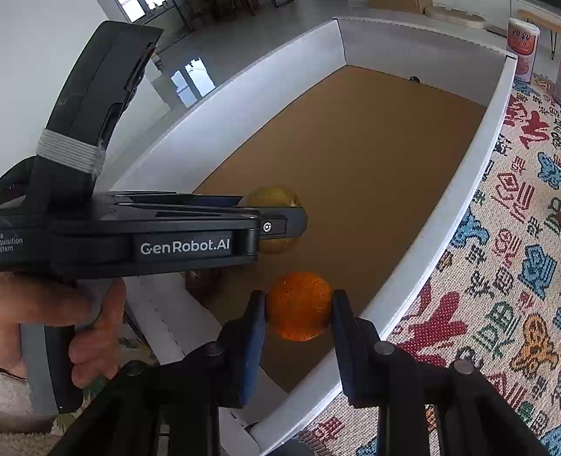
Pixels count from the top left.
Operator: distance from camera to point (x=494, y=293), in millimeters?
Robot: 177 millimeters
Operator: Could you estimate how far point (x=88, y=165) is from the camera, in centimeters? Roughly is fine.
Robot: 8 centimeters
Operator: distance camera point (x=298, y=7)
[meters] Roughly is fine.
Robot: 2.69 meters
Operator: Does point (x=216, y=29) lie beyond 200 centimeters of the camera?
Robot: Yep
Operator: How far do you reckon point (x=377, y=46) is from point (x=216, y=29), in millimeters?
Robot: 4080 millimeters
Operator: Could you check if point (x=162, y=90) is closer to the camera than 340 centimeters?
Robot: Yep
